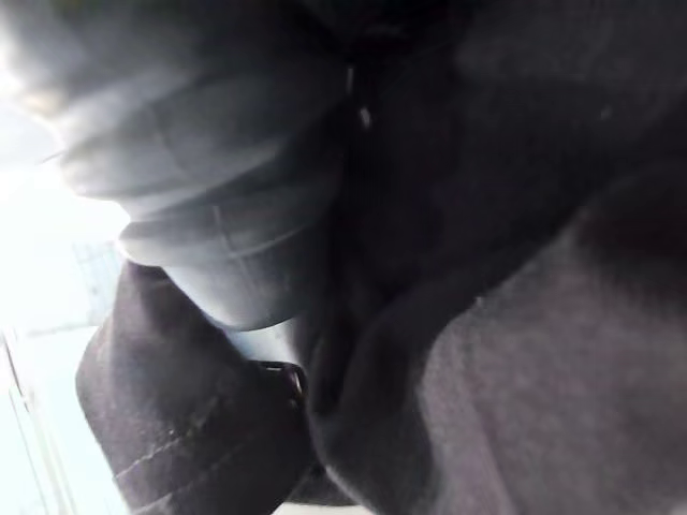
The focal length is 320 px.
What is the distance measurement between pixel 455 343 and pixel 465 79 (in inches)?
2.63

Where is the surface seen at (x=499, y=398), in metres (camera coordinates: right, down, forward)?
(0.034, 0.027, 0.068)

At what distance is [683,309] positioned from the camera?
0.186 ft

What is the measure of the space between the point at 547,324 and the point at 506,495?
3.8 cm

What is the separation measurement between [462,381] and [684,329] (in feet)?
0.156

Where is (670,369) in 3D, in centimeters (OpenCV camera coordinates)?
(5.4, 1.6, 5.2)

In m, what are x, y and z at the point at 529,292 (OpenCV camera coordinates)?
(0.044, 0.005, 0.073)

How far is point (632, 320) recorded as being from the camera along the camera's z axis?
0.060 meters

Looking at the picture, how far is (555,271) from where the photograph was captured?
73 mm

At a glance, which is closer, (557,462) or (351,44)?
(557,462)

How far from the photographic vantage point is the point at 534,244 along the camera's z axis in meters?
0.083

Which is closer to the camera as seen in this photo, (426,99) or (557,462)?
(557,462)

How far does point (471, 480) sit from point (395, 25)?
111mm

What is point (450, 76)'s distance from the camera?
8.4 cm

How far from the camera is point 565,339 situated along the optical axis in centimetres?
6.5

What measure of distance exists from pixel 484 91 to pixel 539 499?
0.314ft

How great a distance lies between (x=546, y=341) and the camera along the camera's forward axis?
67 mm

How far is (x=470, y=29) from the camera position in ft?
0.245

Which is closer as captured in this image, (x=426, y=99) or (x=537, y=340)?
(x=537, y=340)

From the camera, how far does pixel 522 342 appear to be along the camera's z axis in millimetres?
68
